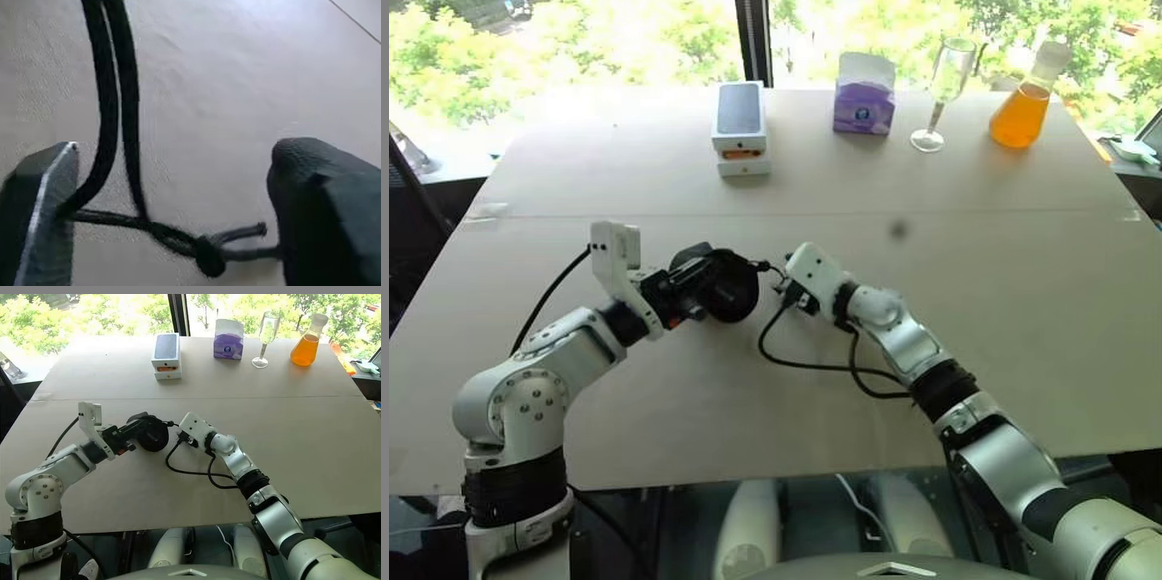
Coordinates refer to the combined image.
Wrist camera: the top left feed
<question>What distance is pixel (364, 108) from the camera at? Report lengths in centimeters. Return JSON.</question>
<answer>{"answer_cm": 16.5}</answer>
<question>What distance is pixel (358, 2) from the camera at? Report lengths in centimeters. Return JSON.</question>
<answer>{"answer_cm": 20.9}</answer>
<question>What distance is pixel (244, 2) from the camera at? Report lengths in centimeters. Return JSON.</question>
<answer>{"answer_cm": 18.1}</answer>
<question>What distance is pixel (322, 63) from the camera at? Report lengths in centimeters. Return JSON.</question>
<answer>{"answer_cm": 17.4}</answer>
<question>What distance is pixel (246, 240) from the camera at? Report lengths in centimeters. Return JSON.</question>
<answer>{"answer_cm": 11.0}</answer>
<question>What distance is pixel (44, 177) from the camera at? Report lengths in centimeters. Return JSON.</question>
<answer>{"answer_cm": 8.2}</answer>
